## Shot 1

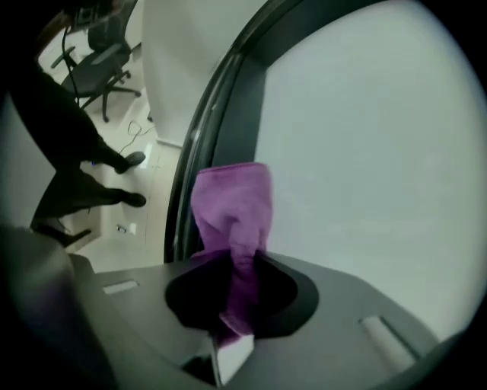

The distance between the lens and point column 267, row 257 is 81 mm.
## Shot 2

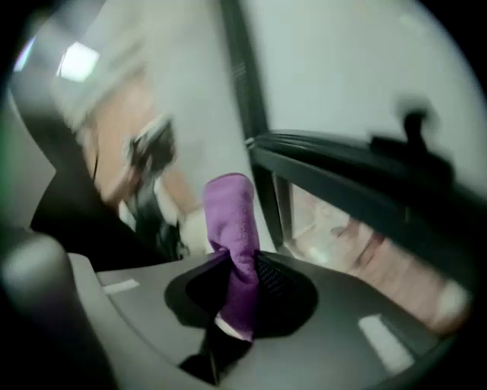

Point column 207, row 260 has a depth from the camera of 76 mm.
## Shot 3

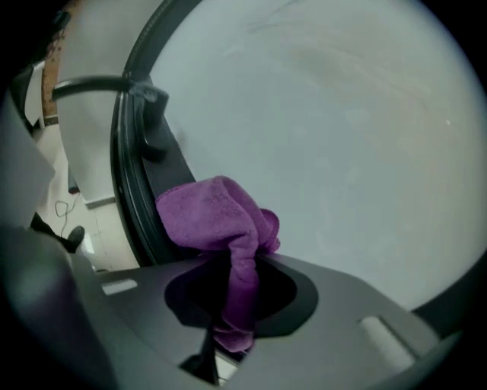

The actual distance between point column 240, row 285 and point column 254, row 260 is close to 24 mm.
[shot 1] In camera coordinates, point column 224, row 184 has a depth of 109 mm.
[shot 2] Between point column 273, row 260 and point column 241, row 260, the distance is 29 mm.
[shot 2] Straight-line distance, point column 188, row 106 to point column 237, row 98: 202 mm.
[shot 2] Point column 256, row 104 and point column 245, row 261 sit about 432 mm from each other.
